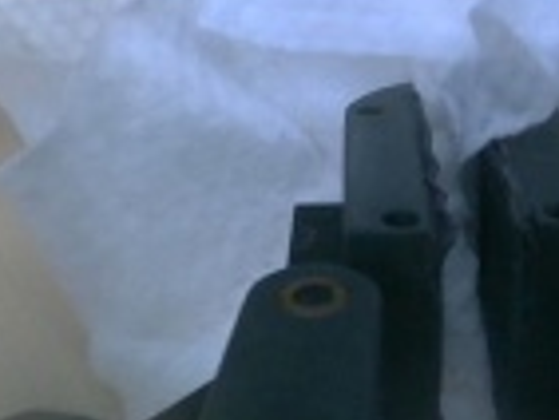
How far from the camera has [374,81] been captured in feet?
0.318

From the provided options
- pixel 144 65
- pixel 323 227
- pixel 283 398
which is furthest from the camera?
pixel 144 65

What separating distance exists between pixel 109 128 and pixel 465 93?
0.141 ft

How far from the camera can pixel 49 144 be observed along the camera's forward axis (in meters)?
0.111

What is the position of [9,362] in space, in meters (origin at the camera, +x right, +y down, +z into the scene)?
(-0.036, 0.020, 0.125)

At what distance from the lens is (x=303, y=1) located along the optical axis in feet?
0.324

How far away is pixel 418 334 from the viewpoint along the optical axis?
0.076 m

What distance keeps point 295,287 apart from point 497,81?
35 millimetres

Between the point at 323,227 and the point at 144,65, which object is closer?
the point at 323,227

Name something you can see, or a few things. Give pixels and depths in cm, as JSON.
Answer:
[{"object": "white wipe", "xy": [323, 29], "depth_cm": 9.8}]

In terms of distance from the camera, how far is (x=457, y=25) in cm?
9.4

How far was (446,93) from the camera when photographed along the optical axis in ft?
0.307

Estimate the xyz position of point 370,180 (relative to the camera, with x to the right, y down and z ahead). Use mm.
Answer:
(9, -3, 81)

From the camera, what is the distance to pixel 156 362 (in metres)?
0.099

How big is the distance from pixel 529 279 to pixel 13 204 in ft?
0.267

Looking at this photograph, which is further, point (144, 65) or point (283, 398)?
point (144, 65)

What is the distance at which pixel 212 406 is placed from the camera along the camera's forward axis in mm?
60
